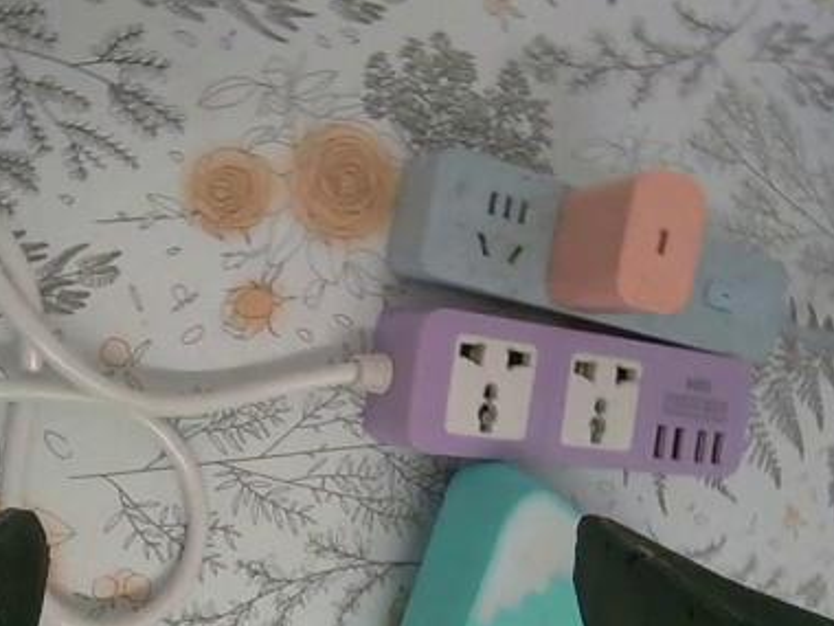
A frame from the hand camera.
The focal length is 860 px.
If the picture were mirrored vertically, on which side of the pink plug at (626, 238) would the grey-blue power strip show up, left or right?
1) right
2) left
2
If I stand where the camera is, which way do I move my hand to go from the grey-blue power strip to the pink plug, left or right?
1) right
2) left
1
